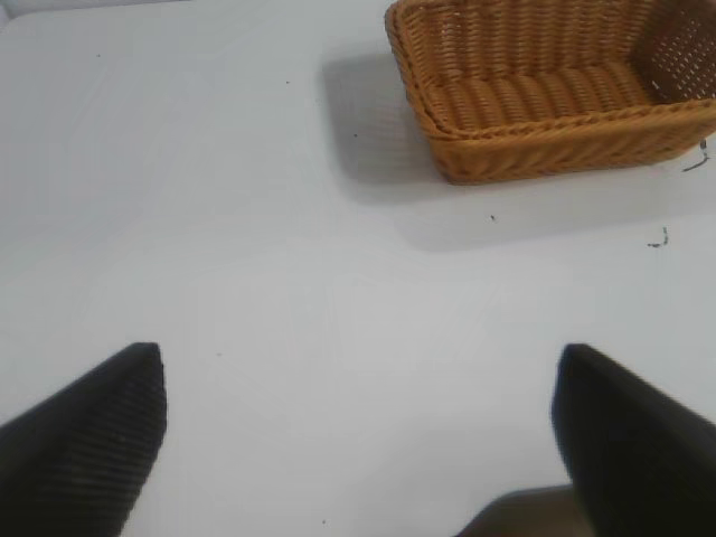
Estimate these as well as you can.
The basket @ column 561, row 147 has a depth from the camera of 39.6 cm.
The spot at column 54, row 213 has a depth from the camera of 43.8 cm.
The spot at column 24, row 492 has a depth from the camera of 7.5 cm.
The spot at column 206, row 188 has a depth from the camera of 44.9 cm.
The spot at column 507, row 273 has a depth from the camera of 39.8 cm.
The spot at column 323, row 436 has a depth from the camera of 33.4 cm.
